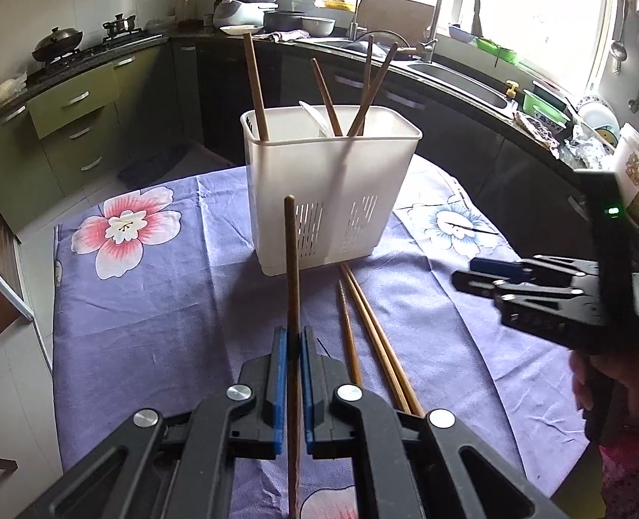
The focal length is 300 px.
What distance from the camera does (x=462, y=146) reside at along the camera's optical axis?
2.413 feet

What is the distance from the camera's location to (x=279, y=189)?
0.221 meters

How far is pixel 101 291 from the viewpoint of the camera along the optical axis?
26.7 centimetres

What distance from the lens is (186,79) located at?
52.23 inches

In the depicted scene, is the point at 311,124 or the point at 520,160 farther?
the point at 520,160

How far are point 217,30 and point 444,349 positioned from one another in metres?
1.687

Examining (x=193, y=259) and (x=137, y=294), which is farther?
(x=193, y=259)

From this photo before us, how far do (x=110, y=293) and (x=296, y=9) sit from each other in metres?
1.556

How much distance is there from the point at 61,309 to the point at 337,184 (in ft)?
1.093

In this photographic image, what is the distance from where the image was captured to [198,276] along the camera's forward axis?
0.297 meters

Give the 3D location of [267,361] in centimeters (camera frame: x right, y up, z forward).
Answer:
(-1.8, -3.6, 9.9)

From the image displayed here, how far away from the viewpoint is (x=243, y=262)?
317 millimetres

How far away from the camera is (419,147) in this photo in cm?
82.9

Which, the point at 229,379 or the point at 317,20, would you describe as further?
the point at 317,20

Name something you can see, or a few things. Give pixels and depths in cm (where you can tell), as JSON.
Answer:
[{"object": "dark wooden chopstick", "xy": [292, 285]}, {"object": "white utensil holder", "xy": [328, 189], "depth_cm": 23.8}]

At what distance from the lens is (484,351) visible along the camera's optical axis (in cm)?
28.1

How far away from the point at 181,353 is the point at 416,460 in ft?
0.773

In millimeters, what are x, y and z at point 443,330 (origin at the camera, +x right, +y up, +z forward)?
(135, -76, 294)
